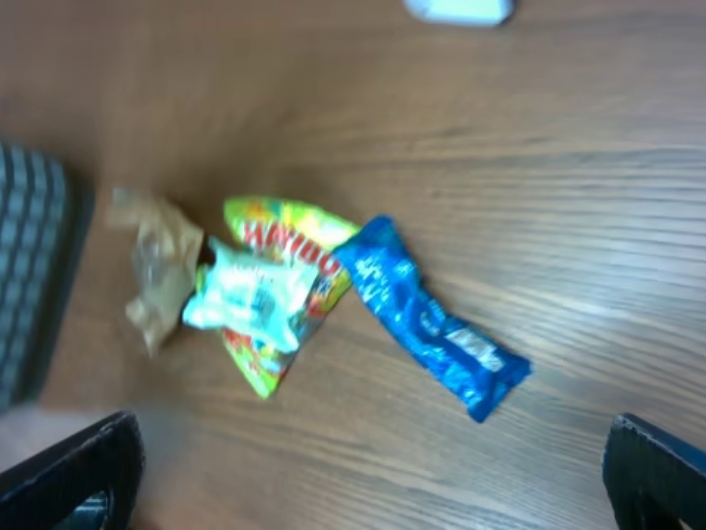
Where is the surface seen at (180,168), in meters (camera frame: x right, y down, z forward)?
(-0.204, -0.114, 0.571)

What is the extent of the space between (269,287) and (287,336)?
4.4 centimetres

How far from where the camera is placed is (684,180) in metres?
0.321

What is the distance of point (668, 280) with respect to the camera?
0.320 meters

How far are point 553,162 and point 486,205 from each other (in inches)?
2.40

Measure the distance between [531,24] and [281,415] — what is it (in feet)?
1.363

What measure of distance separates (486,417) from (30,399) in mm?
636

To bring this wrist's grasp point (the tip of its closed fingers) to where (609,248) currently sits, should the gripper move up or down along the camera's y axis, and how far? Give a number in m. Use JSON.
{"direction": "up", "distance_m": 0.047}

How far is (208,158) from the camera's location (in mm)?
551

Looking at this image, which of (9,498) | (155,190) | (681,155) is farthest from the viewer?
(155,190)

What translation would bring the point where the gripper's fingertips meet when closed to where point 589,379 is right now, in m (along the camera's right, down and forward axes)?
(0.168, 0.048, 0.244)

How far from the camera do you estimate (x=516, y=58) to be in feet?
1.272

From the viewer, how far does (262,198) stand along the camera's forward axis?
505mm

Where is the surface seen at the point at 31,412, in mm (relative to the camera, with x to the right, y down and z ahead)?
(-442, 203, 667)

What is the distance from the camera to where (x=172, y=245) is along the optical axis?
483 millimetres

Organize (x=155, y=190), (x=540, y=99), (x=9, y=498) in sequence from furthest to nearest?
(x=155, y=190) > (x=540, y=99) > (x=9, y=498)

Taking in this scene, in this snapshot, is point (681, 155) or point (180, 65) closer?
point (681, 155)

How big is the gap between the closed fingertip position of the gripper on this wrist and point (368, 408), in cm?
34.0

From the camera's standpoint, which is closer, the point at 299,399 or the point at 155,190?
the point at 299,399

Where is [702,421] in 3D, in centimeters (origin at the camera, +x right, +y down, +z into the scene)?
(23.0, 10.3, 30.3)

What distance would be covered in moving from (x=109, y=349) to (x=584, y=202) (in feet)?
1.830

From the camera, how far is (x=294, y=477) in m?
0.453

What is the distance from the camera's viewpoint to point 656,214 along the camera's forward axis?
328mm

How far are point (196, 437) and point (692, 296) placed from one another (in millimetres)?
477

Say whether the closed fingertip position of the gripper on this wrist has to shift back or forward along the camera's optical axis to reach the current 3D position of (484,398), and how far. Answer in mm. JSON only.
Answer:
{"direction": "forward", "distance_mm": 250}

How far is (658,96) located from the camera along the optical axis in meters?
0.334

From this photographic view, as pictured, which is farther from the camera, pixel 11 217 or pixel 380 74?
pixel 11 217
